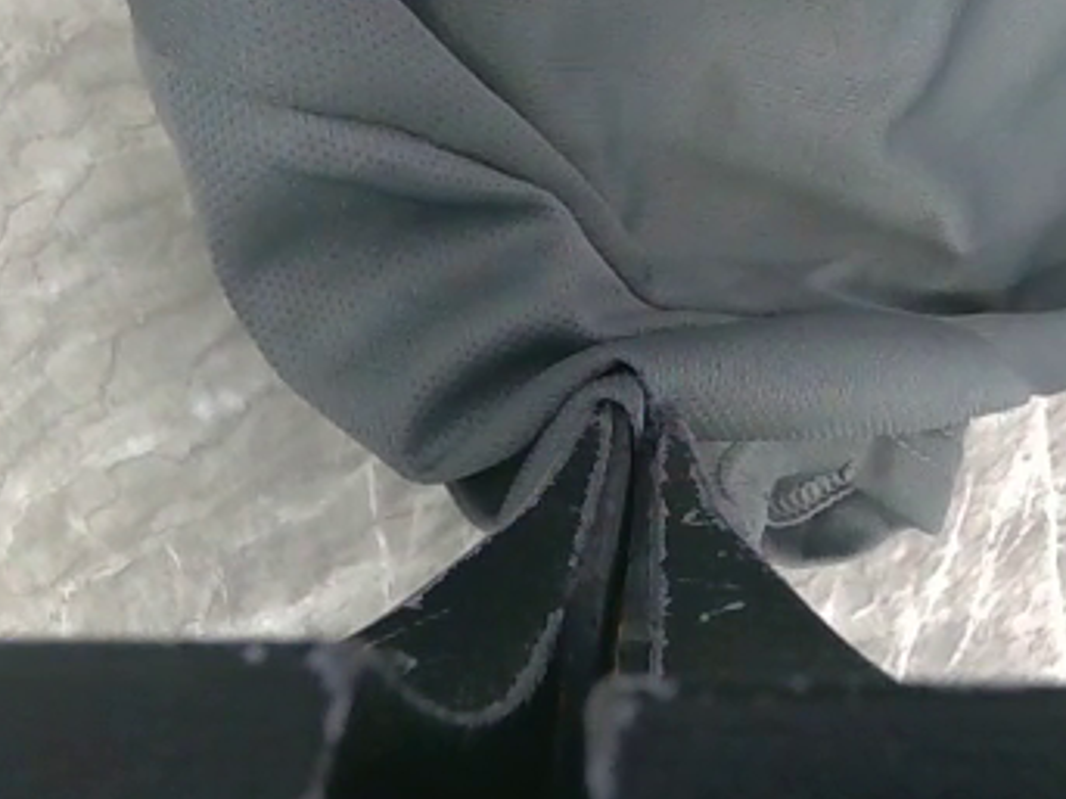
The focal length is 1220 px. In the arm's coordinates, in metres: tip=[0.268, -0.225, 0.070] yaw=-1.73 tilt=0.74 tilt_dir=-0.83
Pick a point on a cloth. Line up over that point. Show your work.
Cloth: pixel (809, 1)
Where the gripper would land: (525, 341)
Gap right in the image ~ 0.057 m
Gap up in the image ~ 0.047 m
Image right, in the arm's axes = (cos(yaw), sin(yaw)) = (cos(-1.73), sin(-1.73)) = (-0.159, -0.987)
Image up, in the arm's axes = (-sin(yaw), cos(yaw)) = (0.987, -0.159)
Move = gap right * image right + gap up * image up = 0.057 * (-0.159, -0.987) + 0.047 * (0.987, -0.159) = (0.037, -0.064) m
New position = tip + move = (0.268, -0.225) + (0.037, -0.064) = (0.305, -0.289) m
Distance to move = sqrt(0.037**2 + (-0.064)**2) = 0.074 m
Lined up before the move (within 0.02 m)? 0.074 >= 0.02, so no
